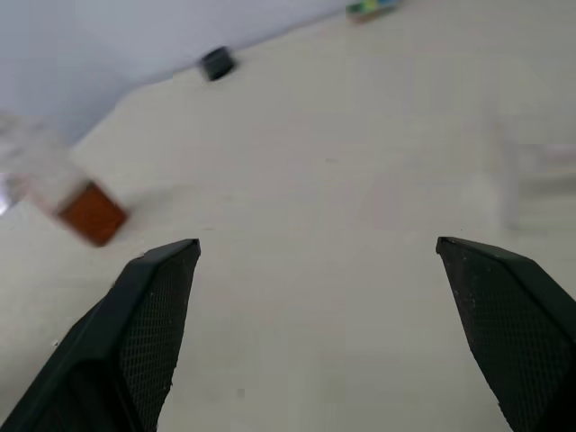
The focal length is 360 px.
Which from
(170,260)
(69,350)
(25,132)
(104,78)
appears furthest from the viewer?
(104,78)

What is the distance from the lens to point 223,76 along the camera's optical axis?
60.6 centimetres

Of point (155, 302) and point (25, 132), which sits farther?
point (25, 132)

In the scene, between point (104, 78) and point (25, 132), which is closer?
point (25, 132)

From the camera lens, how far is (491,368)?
0.076 m

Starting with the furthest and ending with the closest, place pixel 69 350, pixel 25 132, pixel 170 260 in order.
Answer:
pixel 25 132 → pixel 170 260 → pixel 69 350

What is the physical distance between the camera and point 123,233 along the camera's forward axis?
0.381 meters

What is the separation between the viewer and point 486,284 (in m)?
0.079

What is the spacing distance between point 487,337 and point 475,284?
12 mm

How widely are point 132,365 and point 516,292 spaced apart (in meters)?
0.073

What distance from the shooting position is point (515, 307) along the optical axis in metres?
0.069

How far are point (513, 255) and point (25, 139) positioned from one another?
0.379 meters

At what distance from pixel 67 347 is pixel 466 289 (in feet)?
0.284

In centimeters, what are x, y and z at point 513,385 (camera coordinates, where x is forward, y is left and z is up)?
(6.9, -4.6, -3.3)

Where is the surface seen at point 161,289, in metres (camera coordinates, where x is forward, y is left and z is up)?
(0.073, 0.025, -0.015)

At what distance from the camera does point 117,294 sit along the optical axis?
0.066m

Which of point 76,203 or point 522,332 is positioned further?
point 76,203

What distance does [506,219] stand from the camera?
0.202 metres

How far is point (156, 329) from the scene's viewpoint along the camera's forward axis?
0.069m

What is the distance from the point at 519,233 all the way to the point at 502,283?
14.6cm

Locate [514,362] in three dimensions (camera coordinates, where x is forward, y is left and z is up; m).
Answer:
(0.069, -0.046, -0.029)

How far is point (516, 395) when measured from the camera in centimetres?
6.9

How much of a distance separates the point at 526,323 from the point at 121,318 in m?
0.074
